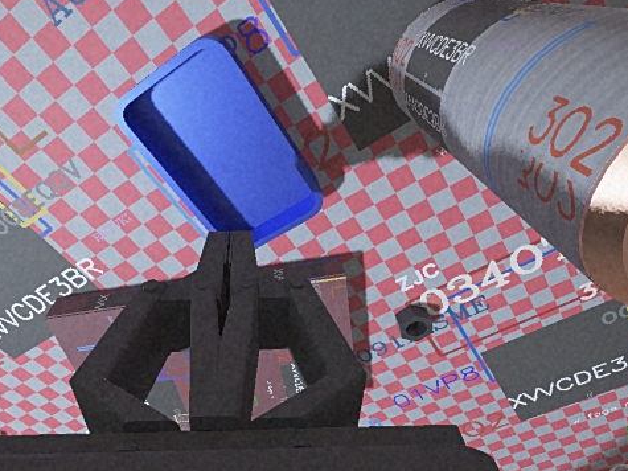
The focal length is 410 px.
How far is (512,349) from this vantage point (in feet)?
0.98

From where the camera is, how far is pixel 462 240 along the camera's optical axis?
24.5 cm

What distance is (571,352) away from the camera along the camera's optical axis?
0.999 ft

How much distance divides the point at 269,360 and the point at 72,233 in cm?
13.7

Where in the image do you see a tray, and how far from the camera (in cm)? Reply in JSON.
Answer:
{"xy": [220, 143], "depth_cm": 19.3}

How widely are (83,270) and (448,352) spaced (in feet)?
0.78

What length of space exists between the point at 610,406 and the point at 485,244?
19.2 cm

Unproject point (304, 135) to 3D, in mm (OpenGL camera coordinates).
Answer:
(-5, 49, -200)

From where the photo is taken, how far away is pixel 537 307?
0.28 m

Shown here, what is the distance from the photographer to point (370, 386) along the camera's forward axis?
0.30m

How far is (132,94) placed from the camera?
0.16m

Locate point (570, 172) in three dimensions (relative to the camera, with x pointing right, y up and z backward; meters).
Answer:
(0.047, 0.012, -0.084)

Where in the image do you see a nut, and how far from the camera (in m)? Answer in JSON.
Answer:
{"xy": [415, 328], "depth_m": 0.272}

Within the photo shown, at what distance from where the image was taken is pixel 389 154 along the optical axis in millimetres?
211

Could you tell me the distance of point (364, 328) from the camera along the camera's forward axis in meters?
0.27

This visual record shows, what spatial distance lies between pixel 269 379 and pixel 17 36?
0.745 feet
